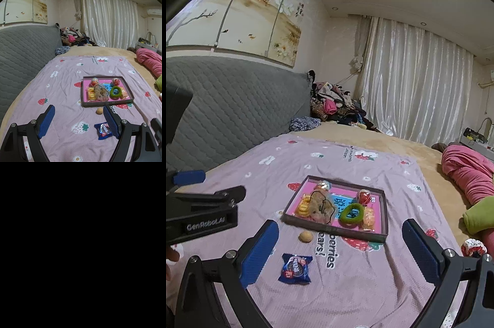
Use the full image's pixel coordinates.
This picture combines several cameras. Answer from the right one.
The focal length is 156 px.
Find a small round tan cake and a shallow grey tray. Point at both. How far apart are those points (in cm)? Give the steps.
Small round tan cake: at (305, 236), depth ≈ 37.5 cm
Shallow grey tray: at (335, 230), depth ≈ 41.0 cm
Gap across the image ≈ 7.7 cm
Depth gap = 41.0 - 37.5 = 3.5 cm
Total distance = √(gap across the image² + depth gap²) = √(7.7² + 3.5²) = 8.5 cm
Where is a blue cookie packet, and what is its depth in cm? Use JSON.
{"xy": [295, 269], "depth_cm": 27.8}
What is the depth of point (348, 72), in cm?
234.9
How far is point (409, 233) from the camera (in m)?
0.101
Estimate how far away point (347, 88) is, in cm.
247.7
